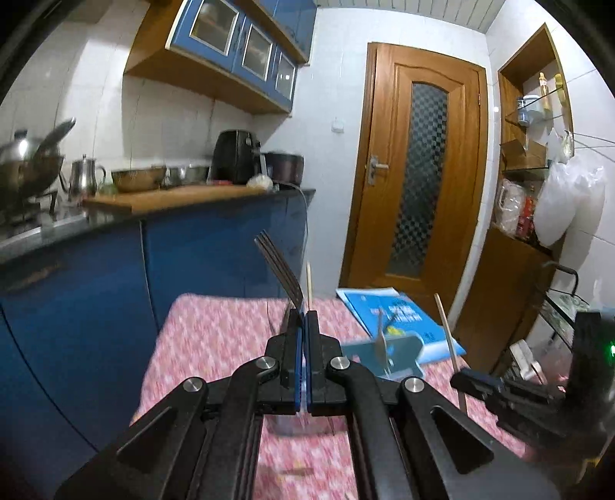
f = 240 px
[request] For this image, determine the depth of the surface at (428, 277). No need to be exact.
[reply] 1.4 m
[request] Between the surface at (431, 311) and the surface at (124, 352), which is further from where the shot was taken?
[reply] The surface at (431, 311)
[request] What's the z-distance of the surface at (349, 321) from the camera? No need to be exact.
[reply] 0.5 m
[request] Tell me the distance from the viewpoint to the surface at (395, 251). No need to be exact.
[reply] 1.4 m
